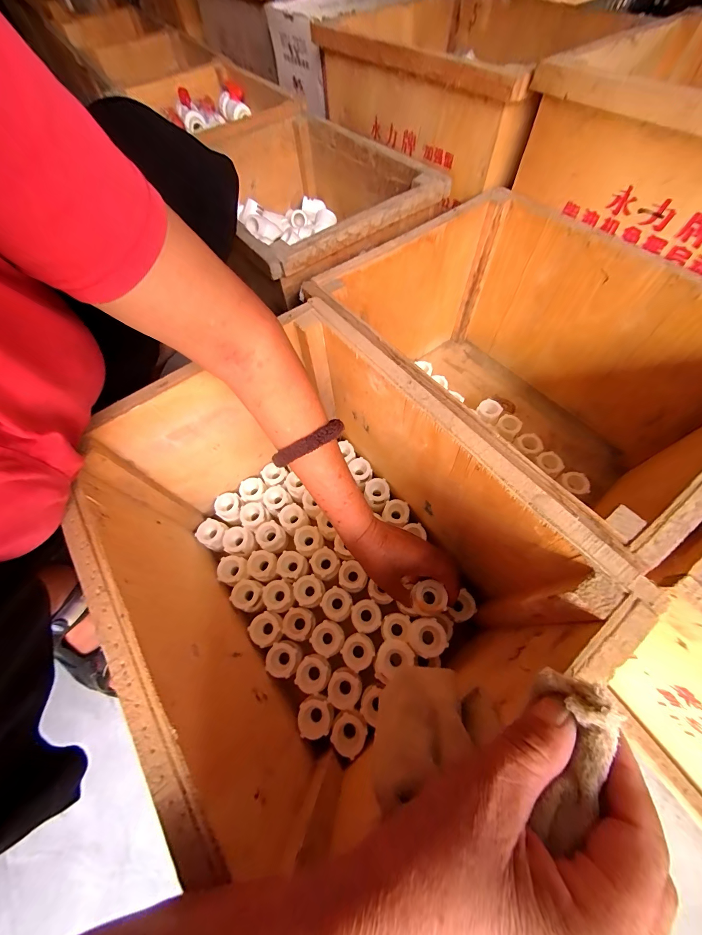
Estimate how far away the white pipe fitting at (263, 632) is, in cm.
40.3
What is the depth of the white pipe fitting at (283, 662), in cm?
38.9
